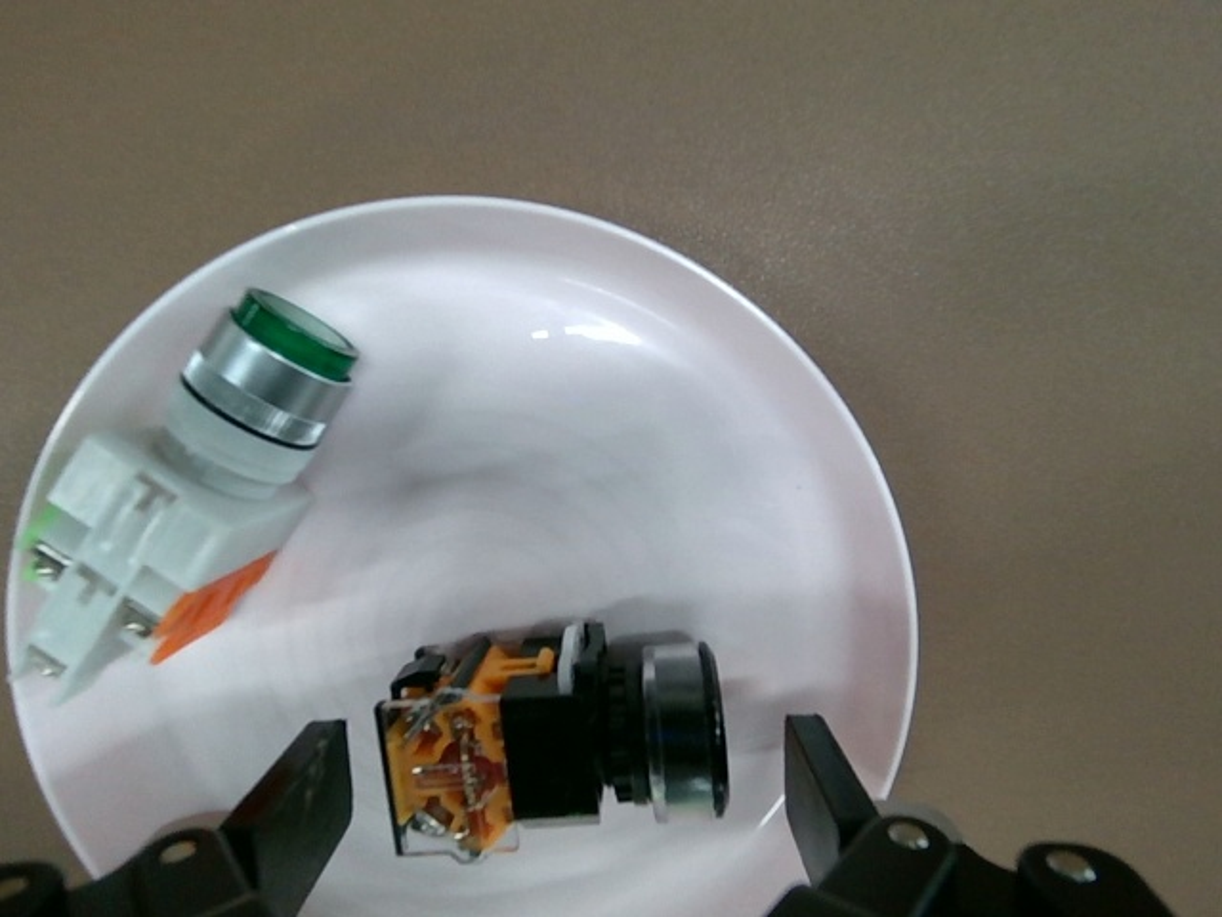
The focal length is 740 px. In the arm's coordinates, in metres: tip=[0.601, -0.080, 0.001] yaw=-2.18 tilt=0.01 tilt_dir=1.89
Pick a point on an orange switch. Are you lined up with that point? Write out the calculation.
Orange switch: at (554, 746)
Spot straight below the gripper: (566, 730)
Gap right in the image ≈ -0.001 m
Gap up in the image ≈ 0.008 m (as if seen from straight overhead; perspective puts the point's pixel below the landing spot)
Image right, in the arm's axes = (cos(yaw), sin(yaw)) = (cos(-2.18), sin(-2.18)) = (-0.572, -0.820)
Image up, in the arm's axes = (-sin(yaw), cos(yaw)) = (0.820, -0.572)
Move = gap right × image right + gap up × image up = -0.001 × (-0.572, -0.820) + 0.008 × (0.820, -0.572) = (0.007, -0.004) m
New position = tip + move = (0.601, -0.080) + (0.007, -0.004) = (0.608, -0.084) m
Distance to move = √(0.007² + (-0.004)²) = 0.008 m
Lined up (within 0.02 m)? 0.008 < 0.02, so yes
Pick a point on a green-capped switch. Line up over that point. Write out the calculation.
Green-capped switch: at (189, 495)
Spot straight below the gripper: (566, 730)
Gap right in the image ≈ -0.063 m
Gap up in the image ≈ 0.059 m
Image right, in the arm's axes = (cos(yaw), sin(yaw)) = (cos(-2.18), sin(-2.18)) = (-0.572, -0.820)
Image up, in the arm's axes = (-sin(yaw), cos(yaw)) = (0.820, -0.572)
Move = gap right × image right + gap up × image up = -0.063 × (-0.572, -0.820) + 0.059 × (0.820, -0.572) = (0.084, 0.018) m
New position = tip + move = (0.601, -0.080) + (0.084, 0.018) = (0.685, -0.062) m
Distance to move = √(0.084² + 0.018²) = 0.086 m
Already lined up (within 0.02 m)? 0.086 ≥ 0.02, so no
